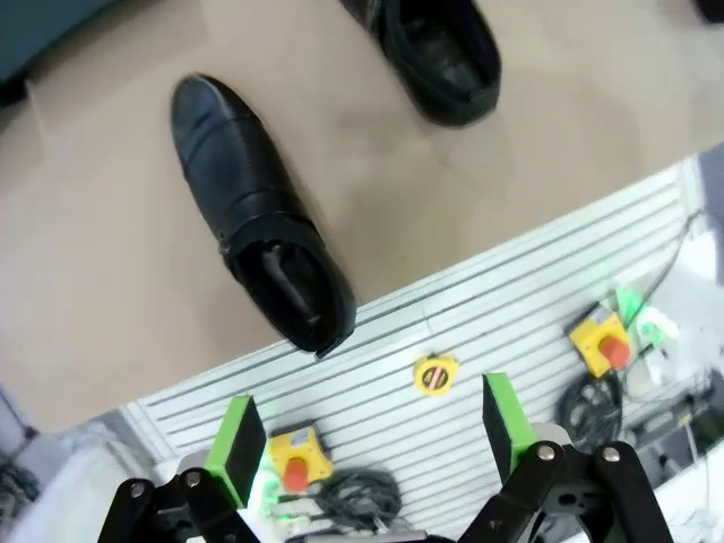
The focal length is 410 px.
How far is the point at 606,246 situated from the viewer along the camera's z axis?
0.55m

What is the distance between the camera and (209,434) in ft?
2.00

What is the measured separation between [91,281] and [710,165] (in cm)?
94.4

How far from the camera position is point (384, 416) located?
2.007ft

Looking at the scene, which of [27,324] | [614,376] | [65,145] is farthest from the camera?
[614,376]

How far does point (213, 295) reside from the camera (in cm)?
39.8

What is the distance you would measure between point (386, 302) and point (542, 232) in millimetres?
240

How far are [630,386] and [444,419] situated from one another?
1.119ft

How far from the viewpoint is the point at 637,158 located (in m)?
0.38

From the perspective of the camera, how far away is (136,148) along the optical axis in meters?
0.35

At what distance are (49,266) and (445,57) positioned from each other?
466 mm

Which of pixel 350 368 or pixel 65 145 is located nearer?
pixel 65 145

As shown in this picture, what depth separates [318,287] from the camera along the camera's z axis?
0.34 meters

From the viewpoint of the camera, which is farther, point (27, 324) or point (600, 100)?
point (27, 324)

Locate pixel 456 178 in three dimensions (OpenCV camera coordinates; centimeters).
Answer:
(8.8, -9.5, 37.8)

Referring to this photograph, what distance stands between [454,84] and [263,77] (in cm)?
17.5

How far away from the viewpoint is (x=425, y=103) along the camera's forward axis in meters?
0.32

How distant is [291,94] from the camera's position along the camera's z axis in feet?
1.14

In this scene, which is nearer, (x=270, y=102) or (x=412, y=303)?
(x=270, y=102)

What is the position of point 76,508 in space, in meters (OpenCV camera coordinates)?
(-1.139, 0.911, 1.151)

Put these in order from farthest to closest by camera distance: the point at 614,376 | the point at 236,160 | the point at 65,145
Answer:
1. the point at 614,376
2. the point at 65,145
3. the point at 236,160

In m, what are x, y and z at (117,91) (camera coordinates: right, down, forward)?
(-0.249, -0.188, 0.332)

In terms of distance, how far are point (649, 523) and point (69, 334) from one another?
53.7 centimetres
